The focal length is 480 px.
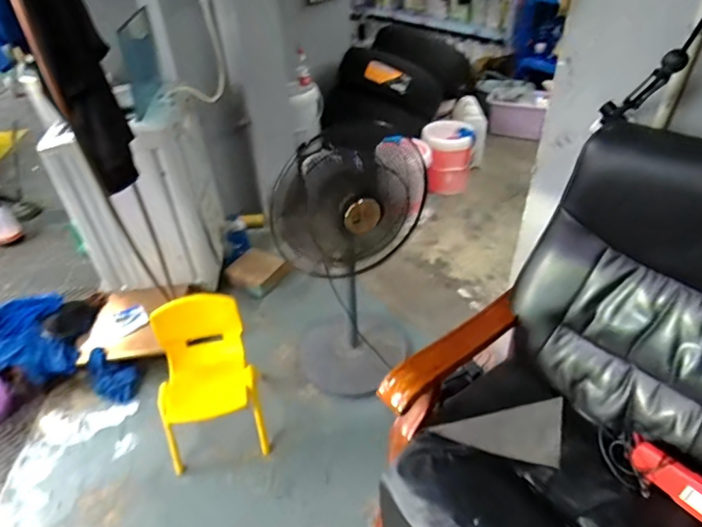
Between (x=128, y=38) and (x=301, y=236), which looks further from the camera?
(x=128, y=38)

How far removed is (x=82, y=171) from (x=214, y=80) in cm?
71.6

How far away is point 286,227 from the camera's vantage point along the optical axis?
4.521 feet

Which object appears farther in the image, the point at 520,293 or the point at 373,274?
the point at 373,274

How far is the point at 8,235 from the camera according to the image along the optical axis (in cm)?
238.1

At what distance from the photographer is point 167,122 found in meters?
1.712

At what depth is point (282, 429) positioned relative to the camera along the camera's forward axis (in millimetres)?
1701

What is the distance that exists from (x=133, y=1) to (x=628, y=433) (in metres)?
2.227

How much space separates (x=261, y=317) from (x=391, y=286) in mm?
671

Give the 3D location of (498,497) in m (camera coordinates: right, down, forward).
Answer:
(0.320, 0.509, 1.036)

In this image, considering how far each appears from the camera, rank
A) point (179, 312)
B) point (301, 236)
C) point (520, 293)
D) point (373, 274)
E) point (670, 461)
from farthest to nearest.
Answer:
point (373, 274) > point (179, 312) > point (301, 236) > point (520, 293) > point (670, 461)

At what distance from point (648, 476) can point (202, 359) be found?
129.2cm

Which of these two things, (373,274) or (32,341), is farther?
(373,274)

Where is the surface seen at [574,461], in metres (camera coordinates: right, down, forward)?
(0.509, 0.451, 1.086)

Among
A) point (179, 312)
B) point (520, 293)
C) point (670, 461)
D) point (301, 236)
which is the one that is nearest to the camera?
point (670, 461)

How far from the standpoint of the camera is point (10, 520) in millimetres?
1427

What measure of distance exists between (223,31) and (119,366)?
143.3cm

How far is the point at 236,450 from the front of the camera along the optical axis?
5.506 ft

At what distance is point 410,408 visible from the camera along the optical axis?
1.074m

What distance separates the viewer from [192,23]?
1.939 m

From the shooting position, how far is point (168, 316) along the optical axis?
157.1cm

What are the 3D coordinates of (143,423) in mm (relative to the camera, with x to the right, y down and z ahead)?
(-736, 569, 1693)

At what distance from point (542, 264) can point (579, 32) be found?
539 mm
